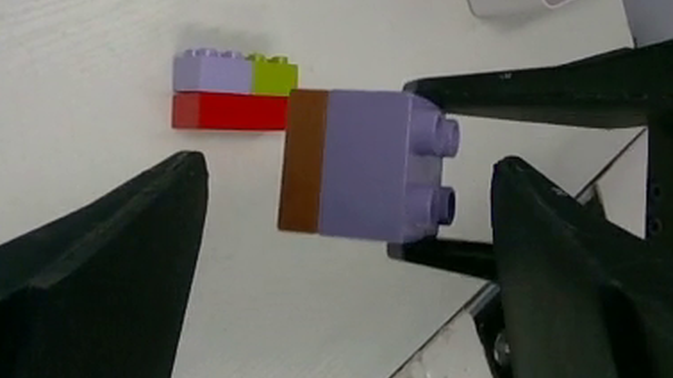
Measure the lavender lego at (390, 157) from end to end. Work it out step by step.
Real span: about 3.0 cm
Edge pixels: (384, 239), (395, 92)
Apparent span = sqrt((395 - 384)^2 + (239 - 92)^2) = 147 px
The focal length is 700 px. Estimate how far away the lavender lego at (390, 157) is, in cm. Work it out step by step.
Distance = focal length * real span / apparent span = 700 * 3.0 / 147 = 14.3 cm
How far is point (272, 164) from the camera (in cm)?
42.6
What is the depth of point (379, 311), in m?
0.479
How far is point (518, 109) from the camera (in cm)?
16.0
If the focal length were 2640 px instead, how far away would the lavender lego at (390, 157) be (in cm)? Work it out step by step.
Distance = focal length * real span / apparent span = 2640 * 3.0 / 147 = 53.9 cm
